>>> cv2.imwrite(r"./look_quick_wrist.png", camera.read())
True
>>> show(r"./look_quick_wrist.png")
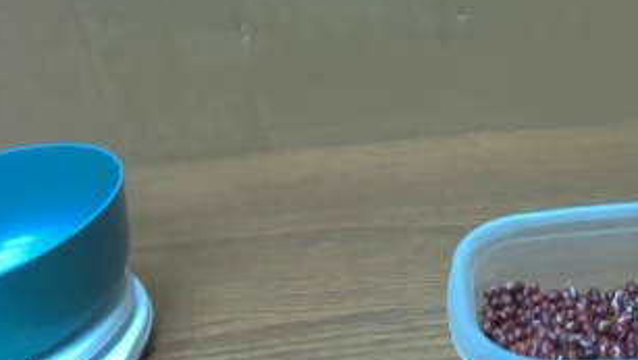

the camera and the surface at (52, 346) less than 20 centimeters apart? No.
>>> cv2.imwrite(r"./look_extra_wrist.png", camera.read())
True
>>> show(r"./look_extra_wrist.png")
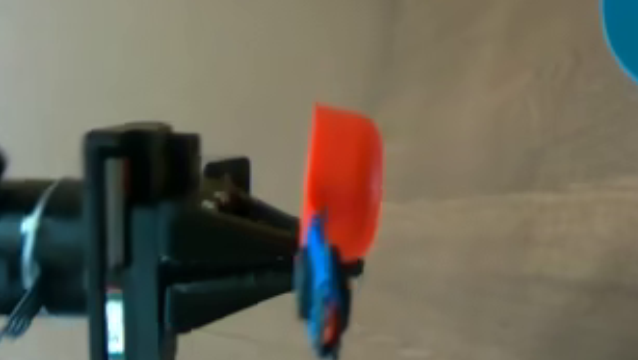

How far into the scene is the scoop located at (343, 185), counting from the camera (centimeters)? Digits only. 24.4
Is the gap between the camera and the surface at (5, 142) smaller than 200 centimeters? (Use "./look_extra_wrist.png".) Yes.
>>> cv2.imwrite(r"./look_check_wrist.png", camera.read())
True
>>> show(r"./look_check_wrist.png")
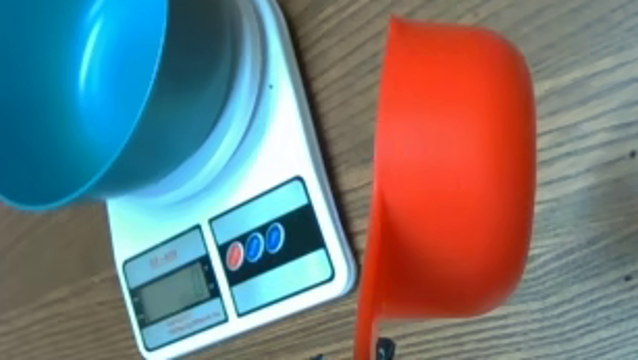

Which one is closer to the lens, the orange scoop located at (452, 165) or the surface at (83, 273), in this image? orange scoop located at (452, 165)
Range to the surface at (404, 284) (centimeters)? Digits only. 10.6
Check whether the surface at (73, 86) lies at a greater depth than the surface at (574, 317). Yes.
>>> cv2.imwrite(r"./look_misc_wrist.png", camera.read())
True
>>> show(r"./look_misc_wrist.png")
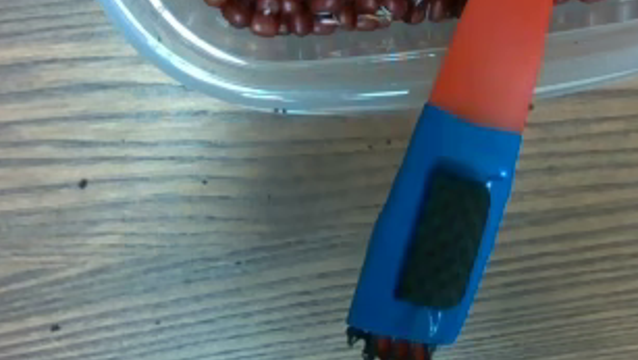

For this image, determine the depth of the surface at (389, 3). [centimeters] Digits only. 17.8
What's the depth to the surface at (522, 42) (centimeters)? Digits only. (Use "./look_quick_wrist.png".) 57.1
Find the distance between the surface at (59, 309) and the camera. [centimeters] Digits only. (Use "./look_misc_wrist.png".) 23.3
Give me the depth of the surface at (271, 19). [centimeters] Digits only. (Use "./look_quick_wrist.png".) 59.7
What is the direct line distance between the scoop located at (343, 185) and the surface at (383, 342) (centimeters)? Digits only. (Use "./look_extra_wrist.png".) 57.2
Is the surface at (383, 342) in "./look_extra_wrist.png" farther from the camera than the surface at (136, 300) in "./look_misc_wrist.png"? Yes.
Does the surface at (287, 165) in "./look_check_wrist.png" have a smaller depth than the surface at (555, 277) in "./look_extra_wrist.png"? Yes.
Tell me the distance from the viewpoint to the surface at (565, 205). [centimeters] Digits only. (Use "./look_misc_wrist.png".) 22.1
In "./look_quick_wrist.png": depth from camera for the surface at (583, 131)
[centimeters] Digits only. 58.4
